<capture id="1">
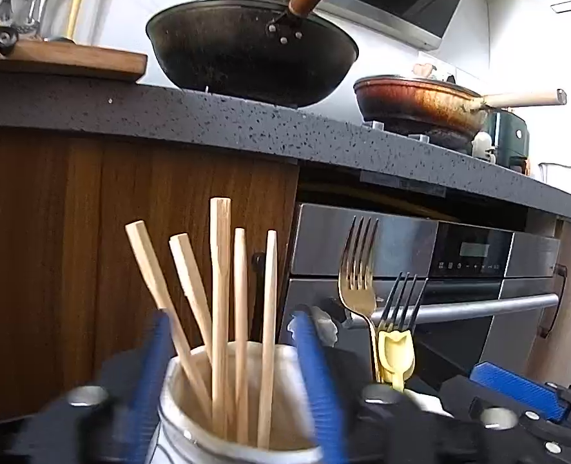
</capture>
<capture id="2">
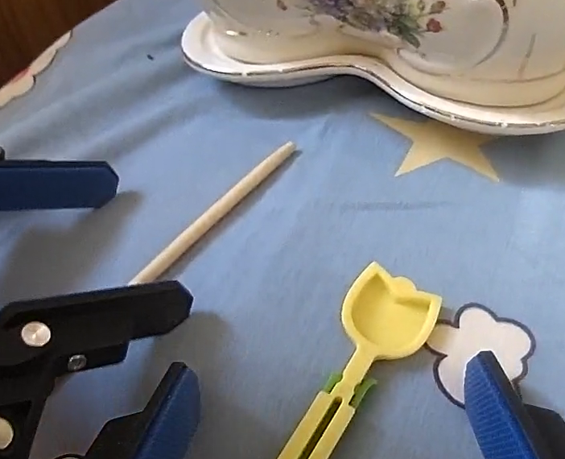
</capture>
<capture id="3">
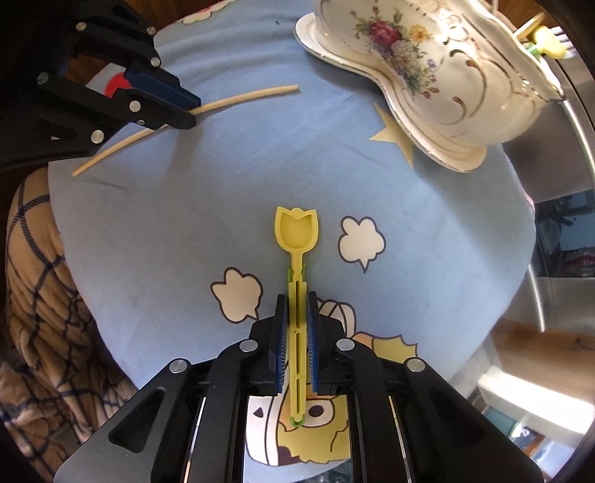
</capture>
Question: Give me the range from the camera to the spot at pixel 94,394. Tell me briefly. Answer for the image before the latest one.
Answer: About 0.131 m from the camera.

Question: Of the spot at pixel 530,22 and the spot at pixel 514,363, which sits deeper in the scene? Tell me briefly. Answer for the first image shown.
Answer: The spot at pixel 530,22 lies farther out.

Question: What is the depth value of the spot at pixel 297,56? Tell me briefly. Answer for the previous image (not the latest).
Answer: Estimated at 0.189 m.

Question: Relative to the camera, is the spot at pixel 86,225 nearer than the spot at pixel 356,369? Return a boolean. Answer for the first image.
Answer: false

